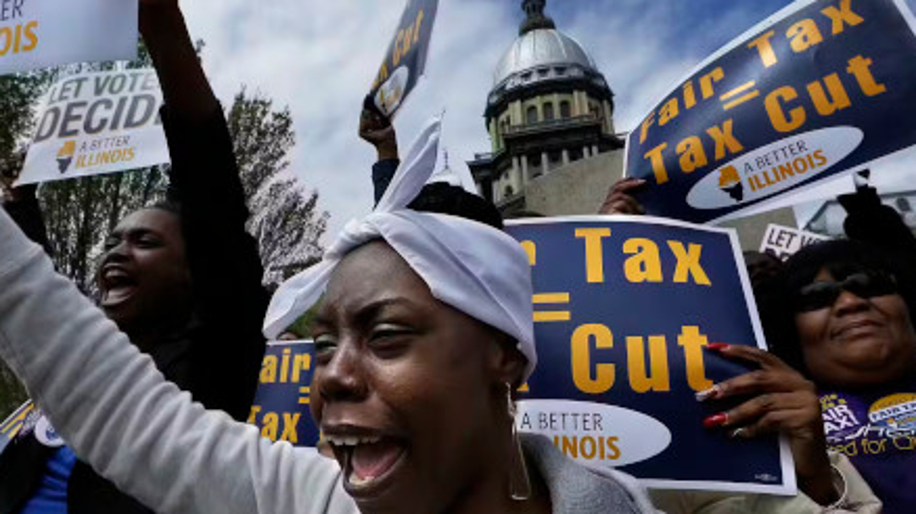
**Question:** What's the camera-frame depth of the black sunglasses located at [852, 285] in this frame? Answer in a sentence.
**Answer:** The black sunglasses located at [852, 285] sit 1.35 meters from the camera.

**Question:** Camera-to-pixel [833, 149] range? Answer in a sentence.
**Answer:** Pixel [833, 149] sits 1.48 meters from the camera.

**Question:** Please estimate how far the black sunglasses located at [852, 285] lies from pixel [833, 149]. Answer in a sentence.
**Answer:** A straight line from the black sunglasses located at [852, 285] to pixel [833, 149] would be 0.25 meters long.

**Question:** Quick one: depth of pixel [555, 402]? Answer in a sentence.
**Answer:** The depth of pixel [555, 402] is 1.28 meters.

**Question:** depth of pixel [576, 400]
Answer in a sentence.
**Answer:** The depth of pixel [576, 400] is 1.28 meters.

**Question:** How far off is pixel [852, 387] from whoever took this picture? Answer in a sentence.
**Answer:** Judging by eye, pixel [852, 387] is 1.32 meters from the camera.

